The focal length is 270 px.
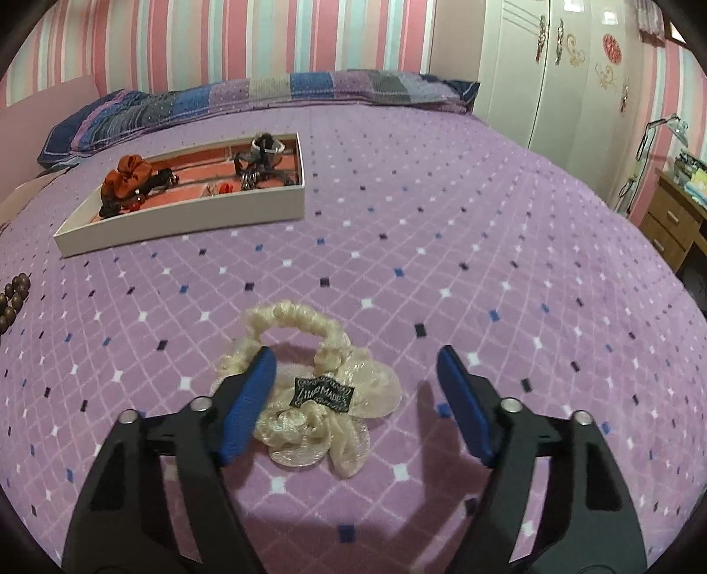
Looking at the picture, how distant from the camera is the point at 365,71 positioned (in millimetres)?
957

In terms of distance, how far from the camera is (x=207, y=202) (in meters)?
0.22

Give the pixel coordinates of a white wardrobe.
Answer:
[566, 80]

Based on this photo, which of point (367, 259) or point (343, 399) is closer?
point (343, 399)

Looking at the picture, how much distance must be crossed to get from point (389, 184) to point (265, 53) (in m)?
1.56

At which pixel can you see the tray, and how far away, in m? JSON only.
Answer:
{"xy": [186, 221], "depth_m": 0.224}

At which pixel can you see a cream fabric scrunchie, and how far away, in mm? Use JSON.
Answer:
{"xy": [309, 391], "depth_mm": 111}

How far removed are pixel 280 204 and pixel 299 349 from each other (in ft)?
0.48

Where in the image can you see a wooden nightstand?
(674,217)

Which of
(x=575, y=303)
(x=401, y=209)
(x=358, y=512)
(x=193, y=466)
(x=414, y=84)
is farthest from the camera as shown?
(x=414, y=84)

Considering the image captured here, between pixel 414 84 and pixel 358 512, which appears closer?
pixel 358 512

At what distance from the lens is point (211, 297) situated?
0.17 metres

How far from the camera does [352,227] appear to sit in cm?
24.3

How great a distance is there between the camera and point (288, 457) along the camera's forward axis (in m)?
0.10

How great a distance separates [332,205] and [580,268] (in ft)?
0.90

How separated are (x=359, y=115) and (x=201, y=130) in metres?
0.47

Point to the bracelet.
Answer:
[13, 300]

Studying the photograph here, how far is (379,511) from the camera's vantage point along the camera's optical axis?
0.08m

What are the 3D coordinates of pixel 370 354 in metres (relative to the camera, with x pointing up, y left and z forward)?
(-0.038, -0.009, 0.140)

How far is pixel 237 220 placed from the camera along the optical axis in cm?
23.9

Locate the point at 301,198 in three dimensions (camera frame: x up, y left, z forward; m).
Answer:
(0.076, 0.047, 0.240)

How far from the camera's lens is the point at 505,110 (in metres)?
0.98
